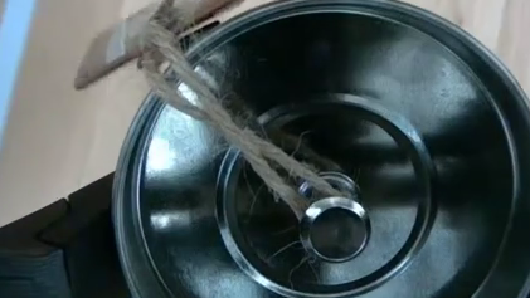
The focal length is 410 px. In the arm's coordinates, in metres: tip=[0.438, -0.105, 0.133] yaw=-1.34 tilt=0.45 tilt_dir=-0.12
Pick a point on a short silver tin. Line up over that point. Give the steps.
Short silver tin: at (332, 156)
Going straight down, the gripper lands at: (310, 168)
Error right in the image ≈ -0.001 m
Error up in the image ≈ 0.004 m
Image right, in the arm's axes = (cos(yaw), sin(yaw)) = (cos(-1.34), sin(-1.34)) = (0.229, -0.973)
Image up, in the arm's axes = (-sin(yaw), cos(yaw)) = (0.973, 0.229)
Move = error right × image right + error up × image up = -0.001 × (0.229, -0.973) + 0.004 × (0.973, 0.229) = (0.004, 0.002) m
New position = tip + move = (0.438, -0.105) + (0.004, 0.002) = (0.442, -0.103) m
Distance to move = √(0.004² + 0.002²) = 0.004 m
Lined up to begin with (within 0.02 m)? 0.004 < 0.02, so yes
